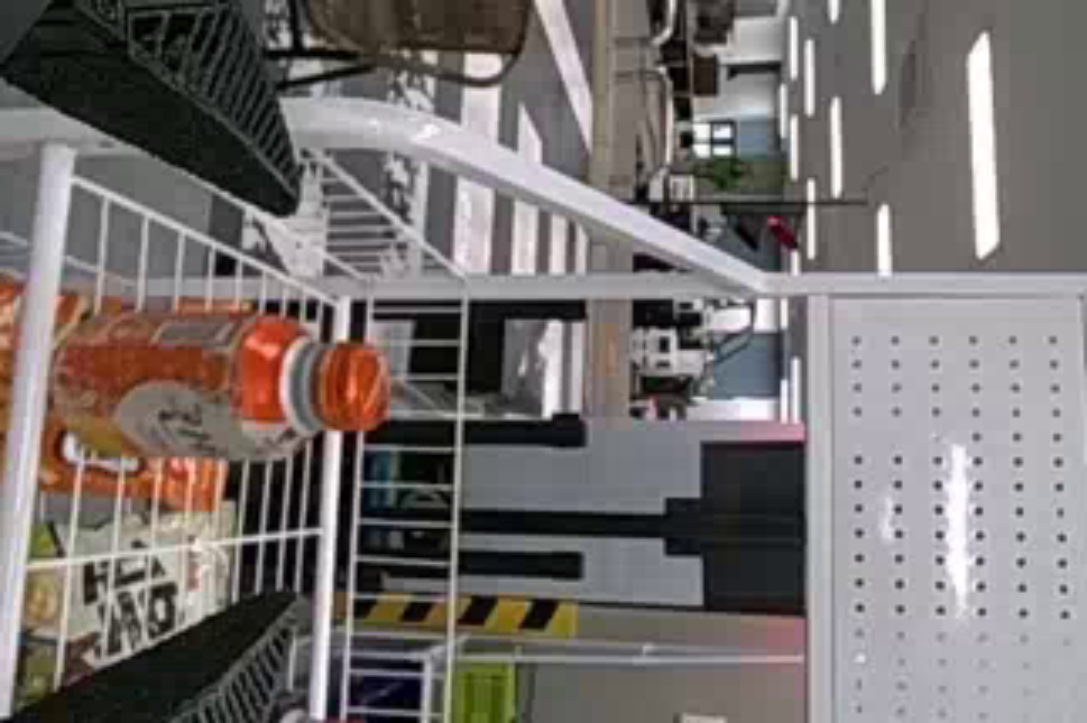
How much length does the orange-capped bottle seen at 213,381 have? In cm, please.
Measured along its longest side, the orange-capped bottle seen at 213,381 is about 13.6 cm.

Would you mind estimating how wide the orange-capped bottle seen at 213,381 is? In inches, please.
The span of the orange-capped bottle seen at 213,381 from edge to edge is 2.3 in.

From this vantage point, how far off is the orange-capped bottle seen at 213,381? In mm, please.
The z-distance from the camera to the orange-capped bottle seen at 213,381 is 288 mm.

